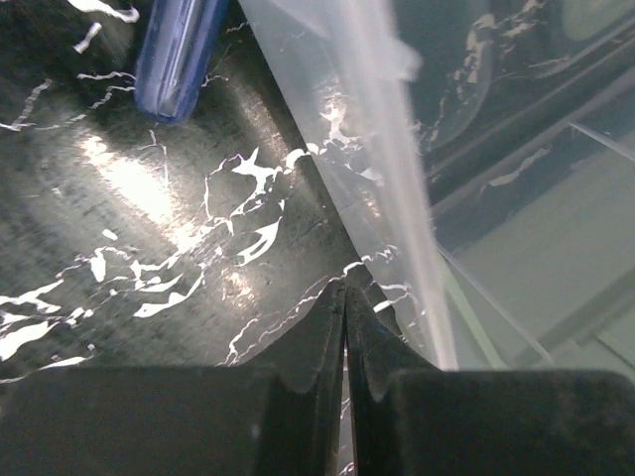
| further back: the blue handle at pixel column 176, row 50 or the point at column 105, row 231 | The point at column 105, row 231. |
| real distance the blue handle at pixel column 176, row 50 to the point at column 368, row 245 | 0.131 m. |
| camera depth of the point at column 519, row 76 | 0.218 m. |
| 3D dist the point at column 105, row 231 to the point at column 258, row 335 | 0.103 m. |
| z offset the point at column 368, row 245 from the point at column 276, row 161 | 0.038 m. |
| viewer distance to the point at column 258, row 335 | 0.246 m. |
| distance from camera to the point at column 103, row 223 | 0.177 m. |
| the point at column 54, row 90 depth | 0.146 m. |
